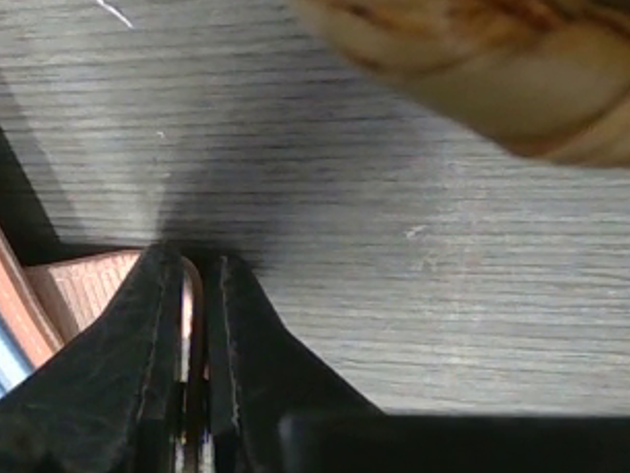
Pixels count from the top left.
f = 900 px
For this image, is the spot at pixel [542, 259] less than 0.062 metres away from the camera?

no

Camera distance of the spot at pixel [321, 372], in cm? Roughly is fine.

10

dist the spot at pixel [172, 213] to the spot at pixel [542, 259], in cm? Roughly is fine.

6

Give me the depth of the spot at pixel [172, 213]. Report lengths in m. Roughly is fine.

0.14

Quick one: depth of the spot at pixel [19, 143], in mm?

136

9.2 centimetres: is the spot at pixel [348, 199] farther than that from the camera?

yes

